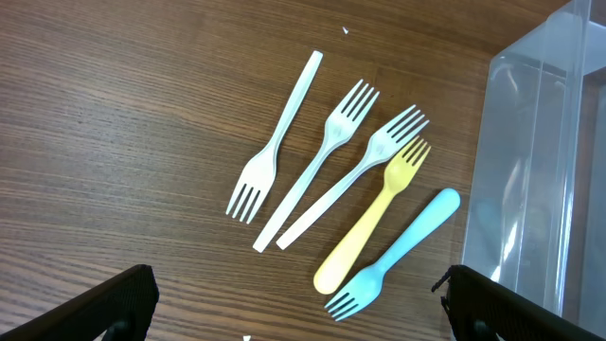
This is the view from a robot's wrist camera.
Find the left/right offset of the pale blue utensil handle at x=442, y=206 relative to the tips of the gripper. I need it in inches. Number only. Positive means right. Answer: +5.0
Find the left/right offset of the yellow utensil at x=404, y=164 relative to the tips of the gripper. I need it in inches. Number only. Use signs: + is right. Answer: +3.6
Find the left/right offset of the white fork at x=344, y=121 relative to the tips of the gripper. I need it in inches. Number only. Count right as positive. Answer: +1.4
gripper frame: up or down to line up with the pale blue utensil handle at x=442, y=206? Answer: down
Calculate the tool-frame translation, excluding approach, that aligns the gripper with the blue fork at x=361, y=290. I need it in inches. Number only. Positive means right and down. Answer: [+1.9, +4.9]
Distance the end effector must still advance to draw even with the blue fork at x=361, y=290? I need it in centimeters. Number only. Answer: 11.0
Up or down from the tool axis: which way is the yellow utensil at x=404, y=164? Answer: down
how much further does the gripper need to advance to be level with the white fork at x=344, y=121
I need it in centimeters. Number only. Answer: 19.5
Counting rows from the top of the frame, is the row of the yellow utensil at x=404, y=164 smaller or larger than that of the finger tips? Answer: smaller
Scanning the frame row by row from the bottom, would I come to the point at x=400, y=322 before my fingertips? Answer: yes
